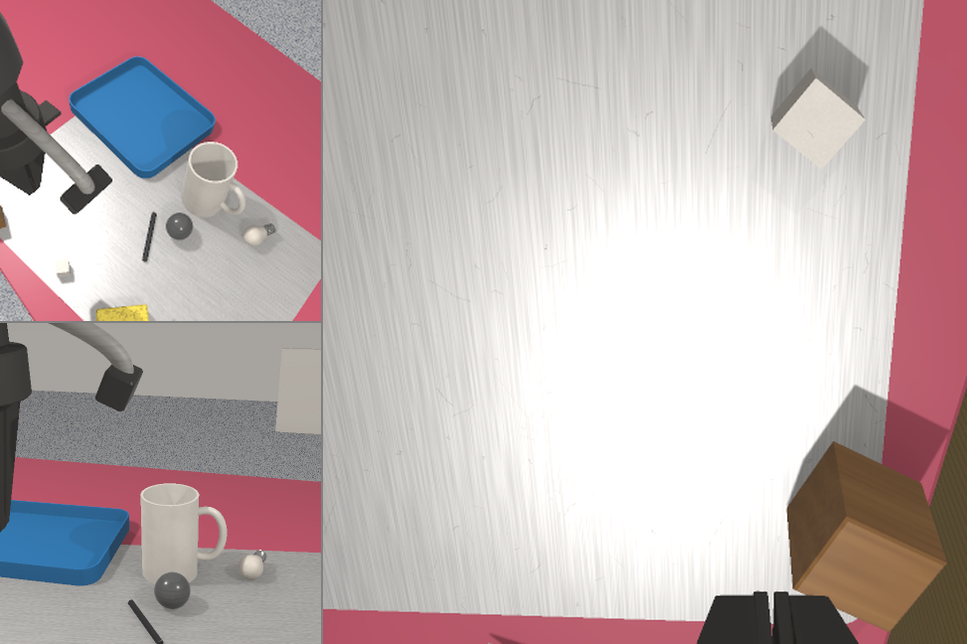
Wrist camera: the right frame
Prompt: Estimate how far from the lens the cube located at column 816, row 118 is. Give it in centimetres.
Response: It's about 25.3 cm away.

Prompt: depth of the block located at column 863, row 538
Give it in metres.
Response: Somewhere near 0.280 m.

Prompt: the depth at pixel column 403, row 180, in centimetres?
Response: 29.4 cm or so.

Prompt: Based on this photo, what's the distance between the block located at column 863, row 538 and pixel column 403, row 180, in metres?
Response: roughly 0.192 m

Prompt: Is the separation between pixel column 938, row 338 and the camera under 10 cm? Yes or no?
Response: No

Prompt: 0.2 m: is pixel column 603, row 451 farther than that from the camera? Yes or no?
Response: Yes

